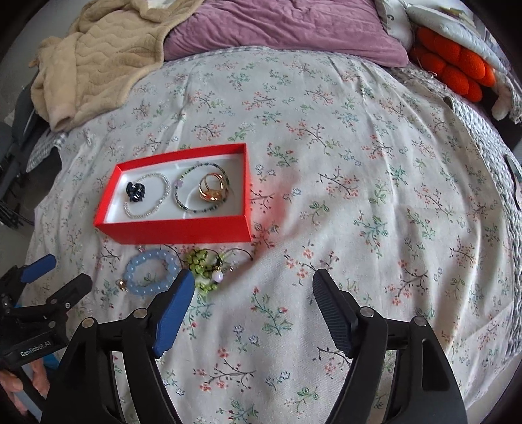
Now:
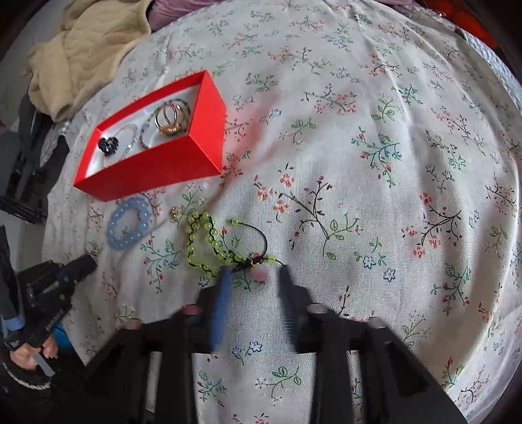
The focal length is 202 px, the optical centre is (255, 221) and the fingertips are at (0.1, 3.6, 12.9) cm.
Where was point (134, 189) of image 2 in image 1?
[161, 241]
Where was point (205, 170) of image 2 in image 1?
[238, 237]
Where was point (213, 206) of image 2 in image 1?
[248, 270]
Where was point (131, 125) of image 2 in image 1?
[159, 174]
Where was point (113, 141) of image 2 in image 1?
[141, 188]
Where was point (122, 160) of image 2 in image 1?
[159, 219]
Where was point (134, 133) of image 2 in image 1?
[164, 186]
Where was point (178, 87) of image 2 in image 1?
[214, 152]
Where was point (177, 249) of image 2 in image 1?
[209, 301]
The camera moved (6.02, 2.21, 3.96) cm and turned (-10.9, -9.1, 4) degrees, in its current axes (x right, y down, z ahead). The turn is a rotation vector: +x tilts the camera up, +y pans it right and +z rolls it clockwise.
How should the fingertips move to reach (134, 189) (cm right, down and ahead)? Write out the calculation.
In image 1: (161, 241)
Lens distortion: too large to triangulate
Depth by eye ~ 19.1 cm
Right of the camera ~ -13.3 cm
Down from the camera ~ -3.5 cm
Offset = (right, down, depth) - fingertips = (-13.3, -3.5, 19.1) - (0.1, 3.6, 12.9) = (-13.4, -7.1, 6.2) cm
Would the fingertips close on that exact spot? no
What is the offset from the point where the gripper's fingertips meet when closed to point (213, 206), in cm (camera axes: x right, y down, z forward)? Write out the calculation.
In image 1: (248, 270)
Lens distortion: small
With the camera's turn undone = (248, 270) rotated by (10.9, 9.1, -4) degrees = (282, 230)
Disparity in x = 282 - 213 = 69 px
Pixels from centre = 282 - 255 = 27 px
Depth = (focal length * move right - pixels from centre * move ahead) / disparity = (202 * 6.02 - 27 * 3.96) / 69 = (1216.04 - 106.92) / 69 = 1109.12 / 69 = 16.1 cm
Right of the camera = (x - centre x) * depth / focal length = (213 - 255) * 16.1 / 202 = -3.3 cm
Down from the camera = (y - centre y) * depth / focal length = (206 - 221) * 16.1 / 202 = -1.2 cm
Offset = (right, down, depth) - fingertips = (-3.3, -1.2, 16.1) - (0.1, 3.6, 12.9) = (-3.4, -4.8, 3.2) cm
Would the fingertips close on that exact spot? no
